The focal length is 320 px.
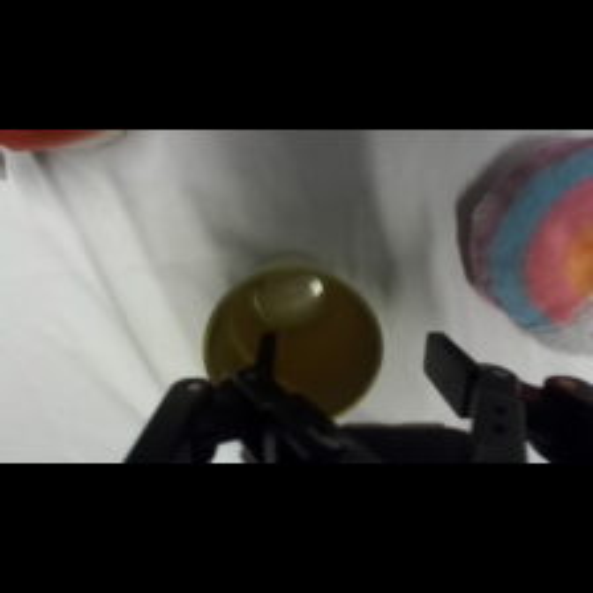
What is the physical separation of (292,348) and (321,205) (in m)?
0.091

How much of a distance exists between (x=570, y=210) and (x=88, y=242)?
0.270 metres

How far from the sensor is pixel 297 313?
20.8cm

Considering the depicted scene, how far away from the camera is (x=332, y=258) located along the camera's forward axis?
207mm

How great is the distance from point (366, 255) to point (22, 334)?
243mm

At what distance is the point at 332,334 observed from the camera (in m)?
0.196

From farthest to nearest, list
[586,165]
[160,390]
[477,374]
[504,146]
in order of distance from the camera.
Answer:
[160,390]
[504,146]
[586,165]
[477,374]

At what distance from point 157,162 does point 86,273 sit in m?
0.088

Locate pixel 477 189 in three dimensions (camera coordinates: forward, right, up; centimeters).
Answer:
(19.5, 11.0, 6.5)

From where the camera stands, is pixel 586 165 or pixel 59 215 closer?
pixel 586 165

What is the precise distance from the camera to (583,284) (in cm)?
16.0

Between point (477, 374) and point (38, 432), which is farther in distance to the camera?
point (38, 432)

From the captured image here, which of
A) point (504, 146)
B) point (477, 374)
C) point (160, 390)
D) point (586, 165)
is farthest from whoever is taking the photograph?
point (160, 390)

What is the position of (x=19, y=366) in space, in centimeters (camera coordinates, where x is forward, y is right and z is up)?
(23.1, -20.0, -5.1)

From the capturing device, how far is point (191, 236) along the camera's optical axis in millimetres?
203

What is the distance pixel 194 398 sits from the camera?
10.1cm

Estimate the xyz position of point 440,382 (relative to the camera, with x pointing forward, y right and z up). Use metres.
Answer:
(0.144, 0.065, -0.039)

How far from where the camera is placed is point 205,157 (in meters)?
0.189

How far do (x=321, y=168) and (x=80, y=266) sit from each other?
0.547 ft

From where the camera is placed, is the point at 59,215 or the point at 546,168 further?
the point at 59,215

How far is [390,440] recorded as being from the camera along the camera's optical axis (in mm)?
86

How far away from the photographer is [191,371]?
0.764 ft

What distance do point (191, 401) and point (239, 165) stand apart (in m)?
0.143
